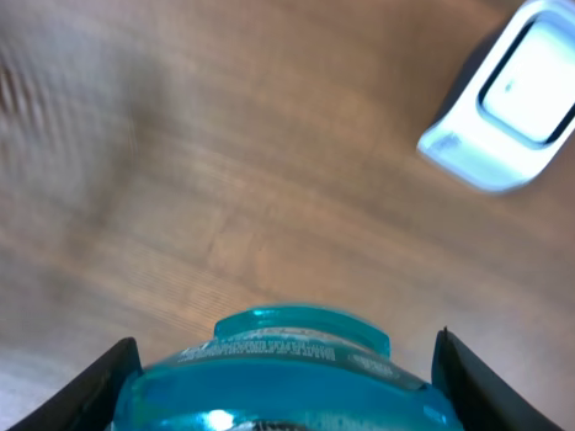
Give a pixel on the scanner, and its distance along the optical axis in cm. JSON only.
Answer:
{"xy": [522, 94], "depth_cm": 30.1}

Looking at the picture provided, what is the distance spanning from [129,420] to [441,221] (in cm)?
34.4

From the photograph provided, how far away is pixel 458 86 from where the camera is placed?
340 millimetres

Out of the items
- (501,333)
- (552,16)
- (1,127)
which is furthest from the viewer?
(501,333)

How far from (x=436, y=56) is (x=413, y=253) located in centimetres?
18.7

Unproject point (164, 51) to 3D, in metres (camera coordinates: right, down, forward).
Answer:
(-0.107, -0.142, 0.346)

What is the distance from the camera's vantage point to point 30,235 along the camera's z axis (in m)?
0.323

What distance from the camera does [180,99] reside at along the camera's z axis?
0.345 m

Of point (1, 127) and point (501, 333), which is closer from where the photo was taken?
point (1, 127)

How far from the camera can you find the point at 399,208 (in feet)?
1.191

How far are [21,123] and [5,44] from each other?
6.8 cm

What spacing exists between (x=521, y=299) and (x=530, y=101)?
184 mm

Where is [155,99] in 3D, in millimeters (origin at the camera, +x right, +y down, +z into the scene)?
(-113, -100, 343)

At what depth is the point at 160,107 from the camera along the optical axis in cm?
34.3

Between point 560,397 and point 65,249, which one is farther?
point 560,397

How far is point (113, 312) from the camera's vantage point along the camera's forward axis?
328 millimetres

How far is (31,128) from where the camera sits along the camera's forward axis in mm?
328

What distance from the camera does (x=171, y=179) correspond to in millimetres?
340
